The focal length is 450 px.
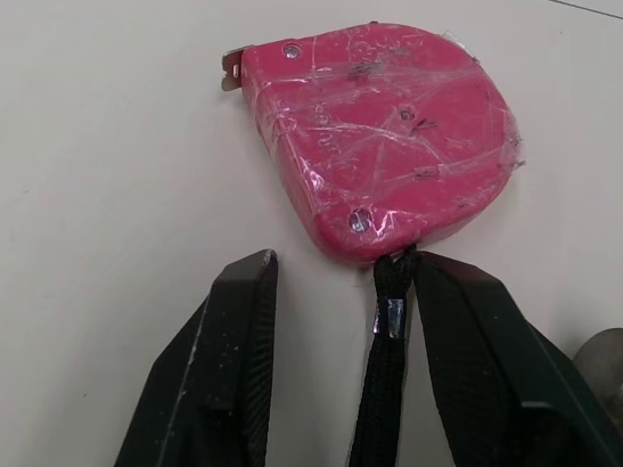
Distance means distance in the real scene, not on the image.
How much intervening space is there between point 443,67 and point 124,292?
3.78 inches

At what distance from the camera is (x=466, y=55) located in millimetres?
118

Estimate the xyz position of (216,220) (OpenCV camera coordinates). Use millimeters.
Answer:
(-23, -3, 107)

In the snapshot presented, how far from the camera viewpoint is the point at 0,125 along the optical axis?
112mm

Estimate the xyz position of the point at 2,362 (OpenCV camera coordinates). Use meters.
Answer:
(-0.063, 0.026, 0.089)

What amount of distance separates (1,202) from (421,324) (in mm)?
102

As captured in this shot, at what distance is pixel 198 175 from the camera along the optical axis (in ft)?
0.368

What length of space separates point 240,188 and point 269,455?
61mm

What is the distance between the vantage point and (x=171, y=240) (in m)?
0.104

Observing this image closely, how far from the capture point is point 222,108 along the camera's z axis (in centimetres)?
12.2

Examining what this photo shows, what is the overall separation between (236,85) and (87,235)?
5.4 centimetres

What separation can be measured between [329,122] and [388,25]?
3.8 centimetres

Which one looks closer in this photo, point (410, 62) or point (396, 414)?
point (396, 414)

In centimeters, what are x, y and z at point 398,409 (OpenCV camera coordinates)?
(1.8, 3.6, 9.0)

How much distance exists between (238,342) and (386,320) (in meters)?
0.041

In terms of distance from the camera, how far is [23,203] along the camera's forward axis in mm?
104

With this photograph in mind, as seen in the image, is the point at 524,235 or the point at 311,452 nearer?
the point at 311,452

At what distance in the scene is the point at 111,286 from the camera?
9.8 cm

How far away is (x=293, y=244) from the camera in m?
0.106

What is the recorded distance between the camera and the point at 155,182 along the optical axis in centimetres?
11.0

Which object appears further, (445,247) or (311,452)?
(445,247)
